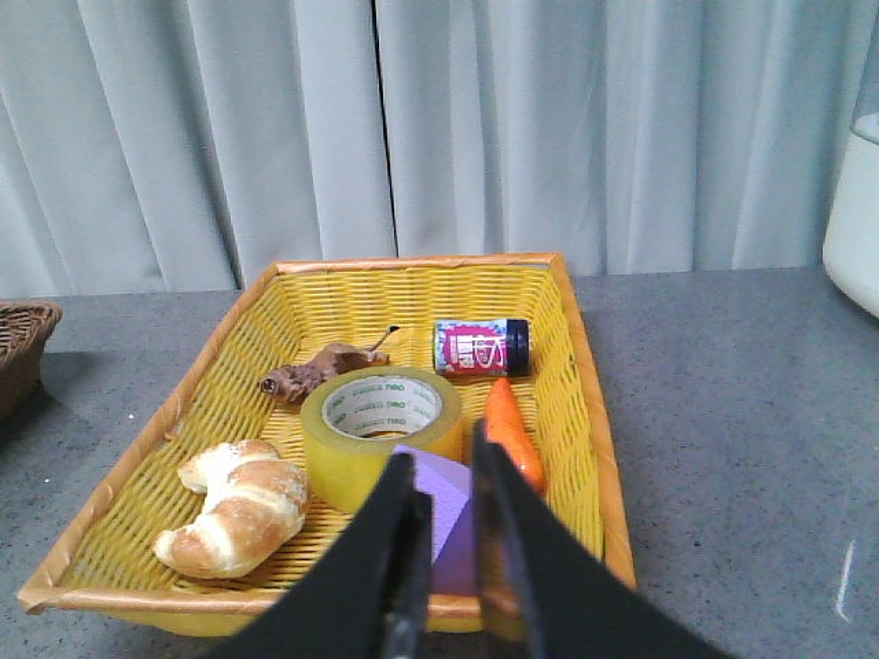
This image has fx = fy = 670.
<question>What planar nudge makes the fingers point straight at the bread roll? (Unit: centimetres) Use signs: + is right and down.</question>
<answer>[-10.7, 16.9]</answer>
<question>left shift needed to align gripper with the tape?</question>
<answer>Yes</answer>
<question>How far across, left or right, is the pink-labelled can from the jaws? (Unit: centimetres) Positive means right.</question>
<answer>2.1</answer>
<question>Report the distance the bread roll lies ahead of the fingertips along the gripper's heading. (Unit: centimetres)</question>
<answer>22.5</answer>
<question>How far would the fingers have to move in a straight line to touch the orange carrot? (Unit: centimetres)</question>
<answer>34.8</answer>
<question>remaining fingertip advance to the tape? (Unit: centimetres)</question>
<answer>35.4</answer>
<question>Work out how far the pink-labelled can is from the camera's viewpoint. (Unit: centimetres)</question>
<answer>54.6</answer>
